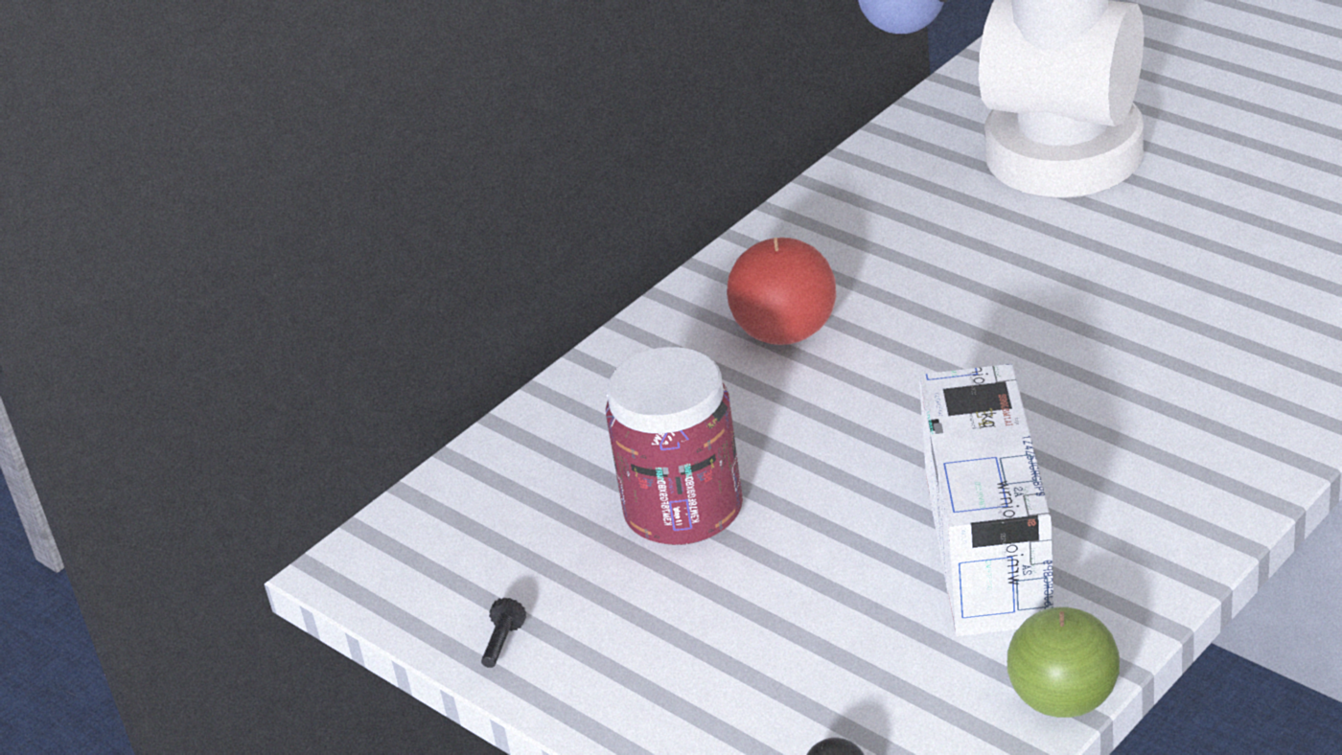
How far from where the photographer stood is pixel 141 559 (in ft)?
6.222

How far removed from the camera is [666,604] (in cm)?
157.6

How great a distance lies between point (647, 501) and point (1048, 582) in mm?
275

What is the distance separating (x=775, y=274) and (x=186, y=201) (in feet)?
1.484

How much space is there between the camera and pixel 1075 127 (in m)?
1.875

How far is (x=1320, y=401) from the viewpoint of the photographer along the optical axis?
1658mm

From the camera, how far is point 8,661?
2902mm

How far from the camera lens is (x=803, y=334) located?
1.755 metres

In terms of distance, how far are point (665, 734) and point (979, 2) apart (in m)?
2.576

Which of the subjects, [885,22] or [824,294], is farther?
[824,294]

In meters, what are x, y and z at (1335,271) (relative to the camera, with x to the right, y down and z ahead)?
(0.494, -0.079, 1.772)

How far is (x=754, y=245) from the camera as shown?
176.6 cm

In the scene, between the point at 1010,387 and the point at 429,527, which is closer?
the point at 1010,387

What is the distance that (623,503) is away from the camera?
162.4cm

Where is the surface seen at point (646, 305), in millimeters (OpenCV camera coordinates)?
(-19, -56, 1843)

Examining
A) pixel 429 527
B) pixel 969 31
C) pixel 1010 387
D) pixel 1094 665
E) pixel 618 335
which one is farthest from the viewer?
pixel 969 31

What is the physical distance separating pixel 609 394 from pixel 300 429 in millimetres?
489
